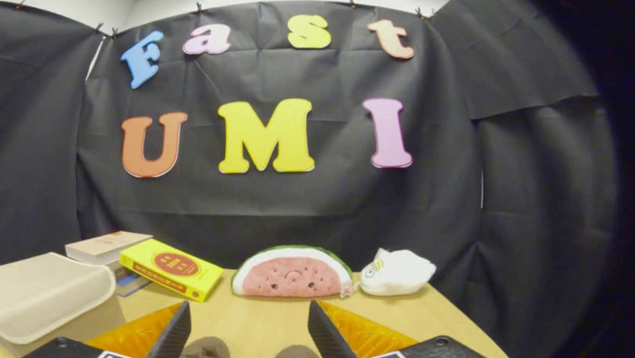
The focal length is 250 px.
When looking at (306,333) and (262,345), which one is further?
(306,333)

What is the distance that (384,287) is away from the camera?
517 mm

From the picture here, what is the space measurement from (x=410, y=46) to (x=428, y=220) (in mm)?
880

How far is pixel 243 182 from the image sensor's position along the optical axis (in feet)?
2.81

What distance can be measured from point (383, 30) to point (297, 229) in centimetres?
109.8

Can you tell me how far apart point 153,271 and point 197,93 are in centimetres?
80.1

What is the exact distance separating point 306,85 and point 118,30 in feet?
4.12

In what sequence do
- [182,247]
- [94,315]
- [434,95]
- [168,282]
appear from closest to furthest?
[94,315]
[168,282]
[182,247]
[434,95]

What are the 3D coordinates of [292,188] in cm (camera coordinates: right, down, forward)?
(-8.8, 4.0, 86.6)

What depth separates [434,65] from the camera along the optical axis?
35.95 inches

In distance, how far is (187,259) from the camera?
583mm

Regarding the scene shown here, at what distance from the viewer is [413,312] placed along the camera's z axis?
44.5cm

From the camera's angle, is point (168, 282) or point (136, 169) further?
point (136, 169)

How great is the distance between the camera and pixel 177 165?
84.4 cm

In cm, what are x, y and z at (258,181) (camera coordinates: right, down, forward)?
(-20.9, 0.9, 86.2)

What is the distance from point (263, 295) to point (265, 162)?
0.52 m

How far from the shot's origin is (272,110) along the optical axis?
88.3 cm

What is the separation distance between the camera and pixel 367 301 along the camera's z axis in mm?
524

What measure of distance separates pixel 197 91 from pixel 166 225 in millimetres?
649

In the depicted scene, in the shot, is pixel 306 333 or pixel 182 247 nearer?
pixel 306 333

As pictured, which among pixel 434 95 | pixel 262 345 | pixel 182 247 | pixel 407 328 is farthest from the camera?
pixel 434 95

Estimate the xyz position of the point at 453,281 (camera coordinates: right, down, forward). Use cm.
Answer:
(63.3, 47.4, 85.3)

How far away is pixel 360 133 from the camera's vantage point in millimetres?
889
